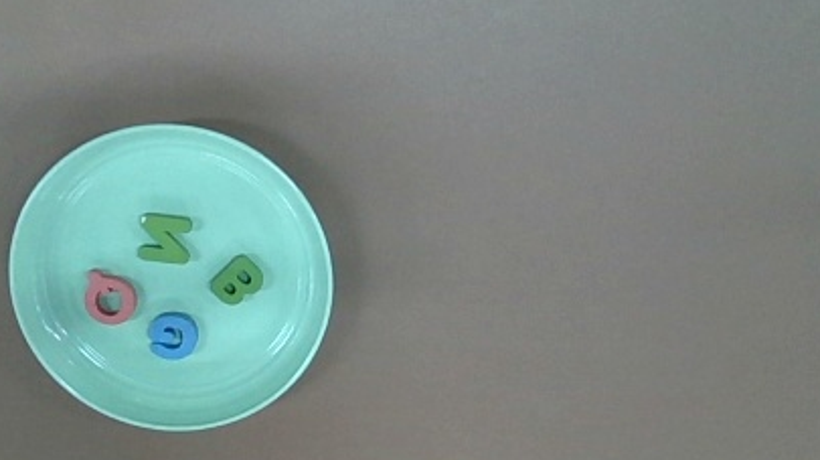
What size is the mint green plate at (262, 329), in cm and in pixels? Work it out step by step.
Physical size ≈ 19.6 cm
Opposite edges: (11, 277), (331, 277)
Size in the image = 331 - 11 = 320 px
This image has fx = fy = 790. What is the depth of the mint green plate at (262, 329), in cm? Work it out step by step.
Depth = focal length · physical size / size in the image = 790 · 19.6 / 320 = 48.4 cm
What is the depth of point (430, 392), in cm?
53.9
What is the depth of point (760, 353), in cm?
53.8
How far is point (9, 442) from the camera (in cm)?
54.1
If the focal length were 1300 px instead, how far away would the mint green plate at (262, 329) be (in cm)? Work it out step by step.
Depth = focal length · physical size / size in the image = 1300 · 19.6 / 320 = 79.6 cm
